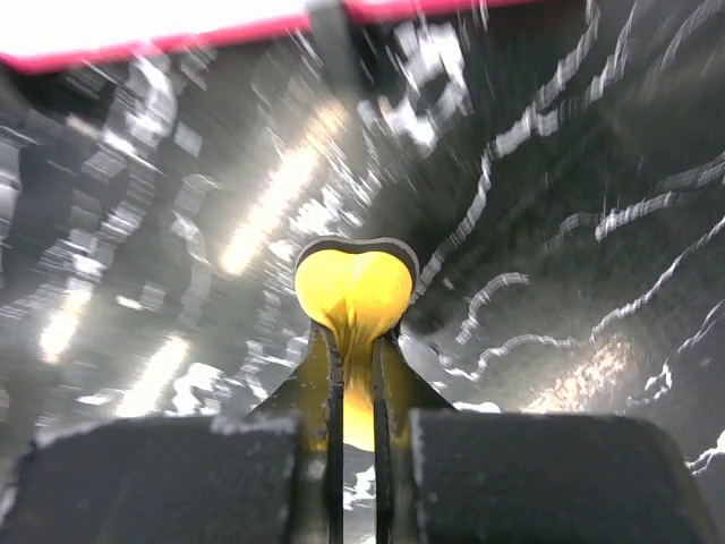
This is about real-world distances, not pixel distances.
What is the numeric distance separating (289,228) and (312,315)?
0.084 m

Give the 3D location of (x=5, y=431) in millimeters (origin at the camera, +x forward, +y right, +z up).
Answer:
(292, -241, -103)

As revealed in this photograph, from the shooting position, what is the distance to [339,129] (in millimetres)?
184

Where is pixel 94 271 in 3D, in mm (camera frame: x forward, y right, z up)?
(237, -147, 3)

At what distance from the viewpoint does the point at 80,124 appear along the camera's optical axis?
0.216 m

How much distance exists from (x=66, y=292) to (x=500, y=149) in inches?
9.46

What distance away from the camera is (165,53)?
0.195 meters

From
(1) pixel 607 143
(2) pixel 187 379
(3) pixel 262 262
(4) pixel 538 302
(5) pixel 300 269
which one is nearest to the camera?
(5) pixel 300 269

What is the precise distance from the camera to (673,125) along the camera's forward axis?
15.4cm

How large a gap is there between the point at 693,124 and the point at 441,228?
9.5 centimetres

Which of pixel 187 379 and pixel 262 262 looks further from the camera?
pixel 187 379

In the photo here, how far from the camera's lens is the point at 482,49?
0.536ft

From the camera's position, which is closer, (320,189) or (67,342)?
(320,189)

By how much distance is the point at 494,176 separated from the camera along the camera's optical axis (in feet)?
0.569

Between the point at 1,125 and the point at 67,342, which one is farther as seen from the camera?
the point at 67,342

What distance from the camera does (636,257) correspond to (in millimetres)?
168

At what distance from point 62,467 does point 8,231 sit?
279 millimetres

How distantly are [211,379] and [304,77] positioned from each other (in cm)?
15.7

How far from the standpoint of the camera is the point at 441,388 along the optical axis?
0.663 feet

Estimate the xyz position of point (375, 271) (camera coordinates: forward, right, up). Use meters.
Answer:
(0.125, 0.002, 0.002)

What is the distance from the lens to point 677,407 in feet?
0.583

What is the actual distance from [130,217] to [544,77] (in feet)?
0.651

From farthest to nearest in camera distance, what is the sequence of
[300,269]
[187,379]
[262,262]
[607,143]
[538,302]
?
[187,379] → [262,262] → [538,302] → [607,143] → [300,269]
